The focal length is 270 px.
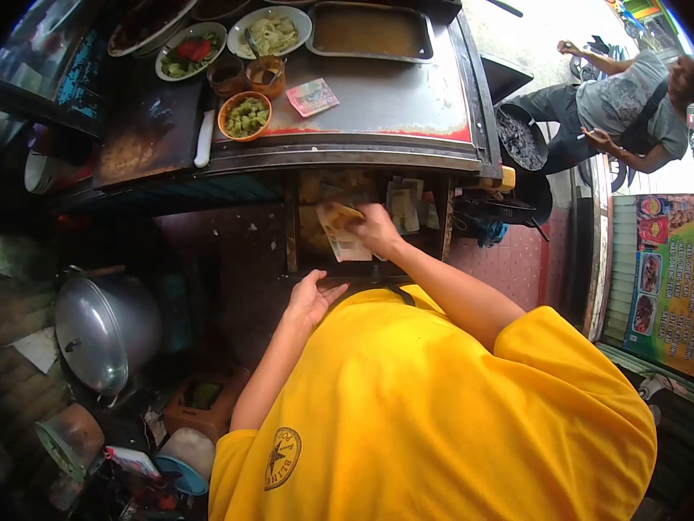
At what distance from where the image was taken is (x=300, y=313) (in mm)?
464

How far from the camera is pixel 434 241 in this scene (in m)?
0.611

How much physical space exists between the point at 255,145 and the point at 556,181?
6.369 ft

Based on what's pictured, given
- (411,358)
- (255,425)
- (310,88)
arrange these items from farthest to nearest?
(310,88)
(255,425)
(411,358)

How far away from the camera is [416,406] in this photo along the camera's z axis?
7.93 inches

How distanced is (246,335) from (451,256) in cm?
113.7

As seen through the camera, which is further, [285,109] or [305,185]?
[305,185]

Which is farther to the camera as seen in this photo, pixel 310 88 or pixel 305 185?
pixel 305 185

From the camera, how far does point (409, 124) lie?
0.439 meters

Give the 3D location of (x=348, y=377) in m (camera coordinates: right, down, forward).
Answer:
(0.002, 0.121, 0.258)

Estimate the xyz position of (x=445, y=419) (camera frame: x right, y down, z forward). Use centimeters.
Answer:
(7.9, 12.7, 17.6)

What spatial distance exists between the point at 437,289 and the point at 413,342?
0.146 meters

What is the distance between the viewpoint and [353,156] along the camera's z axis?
422 millimetres

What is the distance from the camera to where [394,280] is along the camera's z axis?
1.878 feet

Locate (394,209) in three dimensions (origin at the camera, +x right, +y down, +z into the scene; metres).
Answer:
(0.107, -0.115, 0.594)

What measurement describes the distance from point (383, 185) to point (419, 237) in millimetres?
157

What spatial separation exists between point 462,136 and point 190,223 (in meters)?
1.264

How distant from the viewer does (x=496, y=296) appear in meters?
0.343

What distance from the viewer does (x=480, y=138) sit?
451 mm

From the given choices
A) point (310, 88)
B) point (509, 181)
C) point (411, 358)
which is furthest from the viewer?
point (509, 181)

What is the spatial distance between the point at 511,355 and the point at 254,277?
1.177 meters

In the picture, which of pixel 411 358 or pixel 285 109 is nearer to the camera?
pixel 411 358

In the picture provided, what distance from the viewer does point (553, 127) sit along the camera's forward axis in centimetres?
140.4
